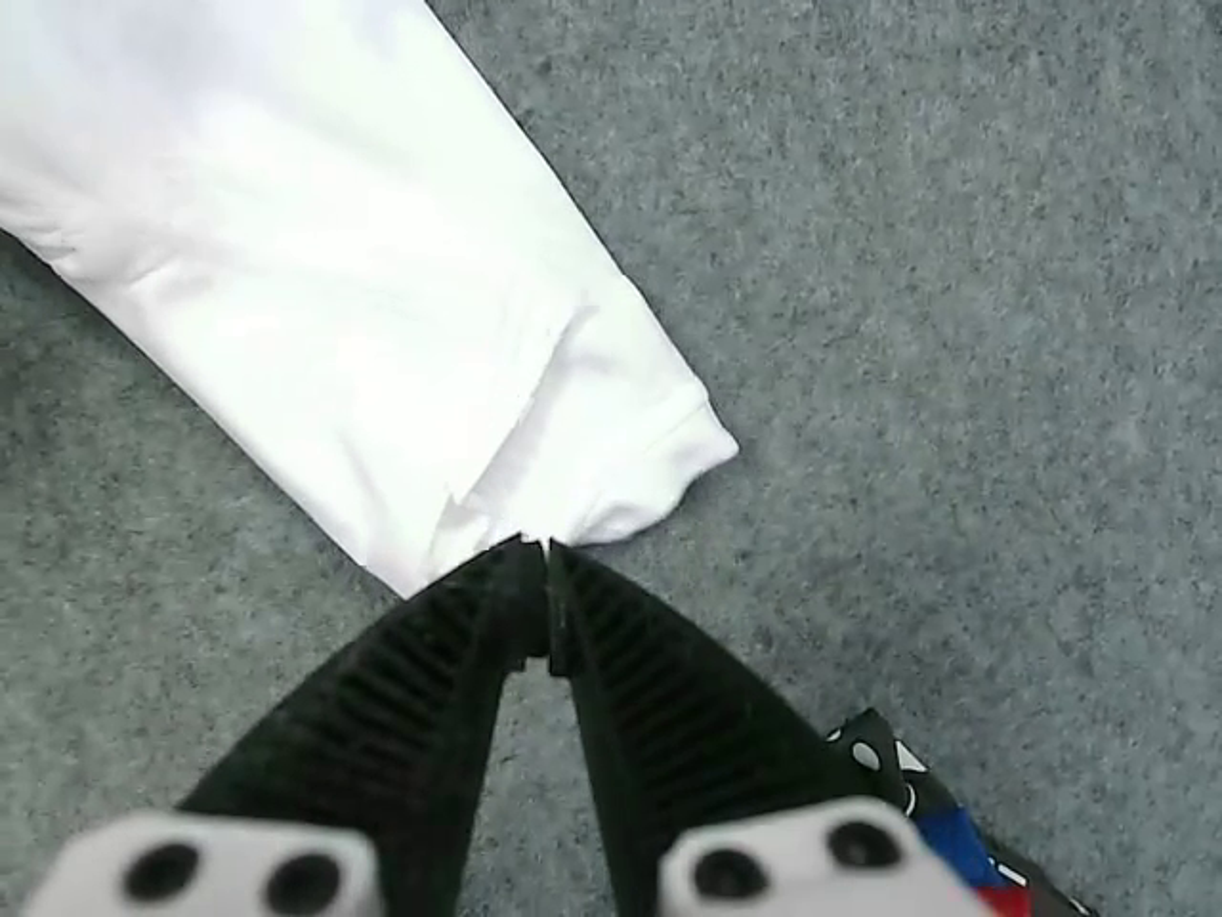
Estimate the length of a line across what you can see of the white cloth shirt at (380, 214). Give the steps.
Real size ≈ 12.5 cm
Edge pixels: (200, 406), (492, 96)
Apparent size = √((492 - 200)² + (406 - 96)²) = 426 px
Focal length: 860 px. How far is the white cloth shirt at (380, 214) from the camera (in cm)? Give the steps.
Distance = focal length × real size / apparent size = 860 × 12.5 / 426 = 25.2 cm
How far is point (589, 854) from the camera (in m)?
0.30
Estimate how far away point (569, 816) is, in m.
0.29
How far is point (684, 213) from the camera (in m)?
0.28
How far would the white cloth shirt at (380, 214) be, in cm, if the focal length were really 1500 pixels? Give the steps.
Distance = focal length × real size / apparent size = 1500 × 12.5 / 426 = 44.0 cm
